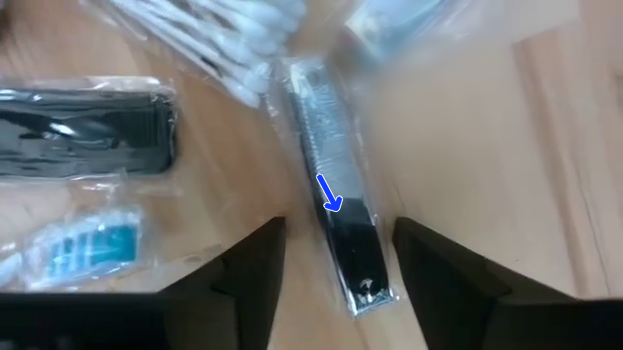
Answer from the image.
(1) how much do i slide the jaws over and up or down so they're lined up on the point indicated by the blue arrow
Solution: 0.003 metres to the left, 0.012 metres up
